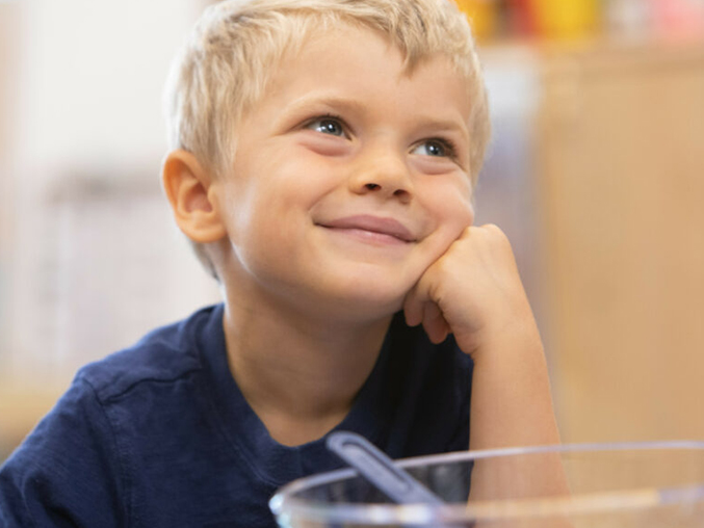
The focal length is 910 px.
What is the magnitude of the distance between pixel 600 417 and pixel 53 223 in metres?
1.71

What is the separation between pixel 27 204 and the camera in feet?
9.26

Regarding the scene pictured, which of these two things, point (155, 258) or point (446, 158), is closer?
point (446, 158)

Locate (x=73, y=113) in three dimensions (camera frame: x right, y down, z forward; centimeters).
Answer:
(-86, -46, 281)

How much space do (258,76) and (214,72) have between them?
87 millimetres

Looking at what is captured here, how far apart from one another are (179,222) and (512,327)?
1.10ft

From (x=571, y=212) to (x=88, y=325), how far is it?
1.45 meters

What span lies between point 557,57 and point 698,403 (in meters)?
0.91

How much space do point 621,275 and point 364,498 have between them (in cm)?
190

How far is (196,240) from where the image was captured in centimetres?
84

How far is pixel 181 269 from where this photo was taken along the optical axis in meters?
2.77

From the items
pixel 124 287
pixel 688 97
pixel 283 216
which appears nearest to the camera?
pixel 283 216

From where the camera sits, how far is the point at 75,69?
2789mm

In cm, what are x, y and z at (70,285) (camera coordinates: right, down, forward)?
(-85, 6, 275)

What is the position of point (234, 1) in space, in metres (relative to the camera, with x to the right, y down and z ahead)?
(-0.11, -0.25, 0.87)

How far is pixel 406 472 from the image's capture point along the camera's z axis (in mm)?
427

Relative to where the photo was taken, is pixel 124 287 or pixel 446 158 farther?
pixel 124 287

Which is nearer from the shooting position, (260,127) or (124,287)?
(260,127)

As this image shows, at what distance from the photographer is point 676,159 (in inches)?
85.8

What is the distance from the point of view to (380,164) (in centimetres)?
68

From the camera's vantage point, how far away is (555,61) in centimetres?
225

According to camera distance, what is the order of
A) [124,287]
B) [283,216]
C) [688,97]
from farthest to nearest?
1. [124,287]
2. [688,97]
3. [283,216]

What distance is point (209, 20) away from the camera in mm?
885
